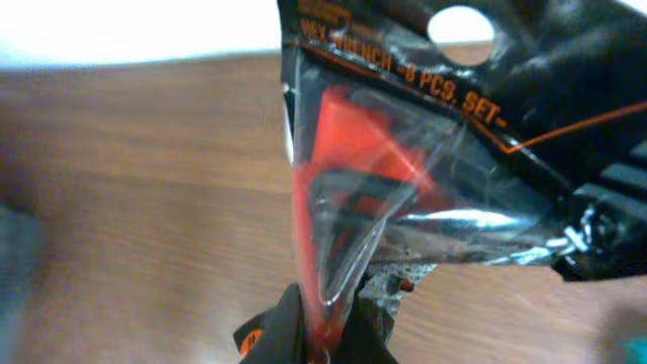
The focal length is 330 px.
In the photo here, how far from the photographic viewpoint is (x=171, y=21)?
35.0cm

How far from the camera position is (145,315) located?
13.80 inches

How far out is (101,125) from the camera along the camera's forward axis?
447mm

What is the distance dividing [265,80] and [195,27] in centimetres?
9.3

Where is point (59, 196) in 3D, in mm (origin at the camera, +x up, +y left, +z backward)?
(-22, 360, -447)

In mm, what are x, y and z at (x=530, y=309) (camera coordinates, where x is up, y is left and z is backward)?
(-91, -148, -230)

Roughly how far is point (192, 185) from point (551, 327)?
0.347 m

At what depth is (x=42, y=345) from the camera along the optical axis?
1.300ft

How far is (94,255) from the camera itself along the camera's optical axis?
0.398m

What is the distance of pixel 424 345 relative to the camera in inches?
9.82

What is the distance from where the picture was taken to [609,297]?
216mm

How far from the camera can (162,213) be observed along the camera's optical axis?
1.222 feet

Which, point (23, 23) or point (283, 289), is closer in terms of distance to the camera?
point (283, 289)

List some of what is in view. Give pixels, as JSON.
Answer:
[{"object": "clear bag", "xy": [369, 202]}]

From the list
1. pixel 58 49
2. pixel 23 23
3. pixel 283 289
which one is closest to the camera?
pixel 283 289

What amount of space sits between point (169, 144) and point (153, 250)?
0.125 meters

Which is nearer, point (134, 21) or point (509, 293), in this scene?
point (509, 293)

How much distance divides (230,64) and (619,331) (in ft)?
1.366
